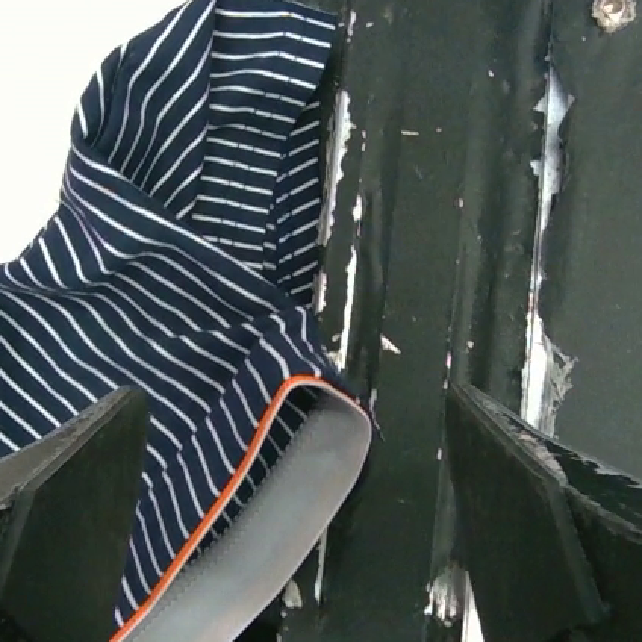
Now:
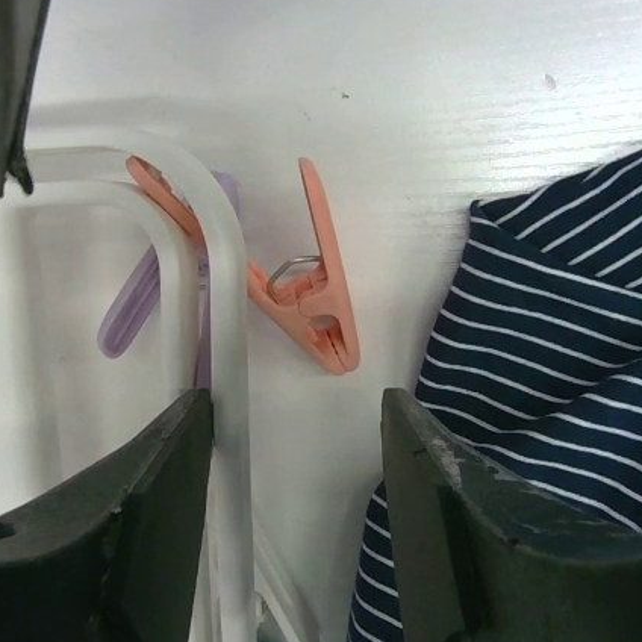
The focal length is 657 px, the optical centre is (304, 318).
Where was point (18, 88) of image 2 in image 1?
moved
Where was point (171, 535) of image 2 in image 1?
on the gripper
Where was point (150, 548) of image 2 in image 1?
on the gripper
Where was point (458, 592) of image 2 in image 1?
on the gripper
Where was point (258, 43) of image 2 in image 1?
out of view
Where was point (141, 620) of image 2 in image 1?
on the gripper
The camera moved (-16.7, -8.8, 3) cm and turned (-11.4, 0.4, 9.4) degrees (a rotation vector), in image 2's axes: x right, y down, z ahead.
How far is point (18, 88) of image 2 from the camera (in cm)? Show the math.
In image 1: it moved, so can't triangulate
Depth by eye ≈ 7.0 cm
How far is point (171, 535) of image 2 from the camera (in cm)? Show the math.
In image 1: it moves with the camera, so can't triangulate
Depth by eye ≈ 10.2 cm
